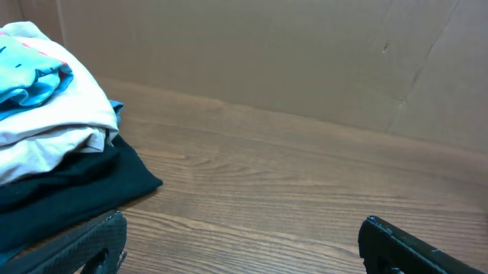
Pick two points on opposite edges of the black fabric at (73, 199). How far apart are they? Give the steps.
Actual size ≈ 5.5 cm
Edges: (60, 170), (82, 219)
Size in pixels = √((82 - 60)² + (219 - 170)²) = 54 px
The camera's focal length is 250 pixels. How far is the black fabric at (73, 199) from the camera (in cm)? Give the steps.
Depth = focal length · actual size / size in pixels = 250 · 5.5 / 54 = 25.5 cm
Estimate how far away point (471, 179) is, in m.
0.513
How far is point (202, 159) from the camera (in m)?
0.399
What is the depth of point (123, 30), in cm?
54.9
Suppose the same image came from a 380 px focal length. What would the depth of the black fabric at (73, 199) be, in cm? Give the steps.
Depth = focal length · actual size / size in pixels = 380 · 5.5 / 54 = 38.7 cm
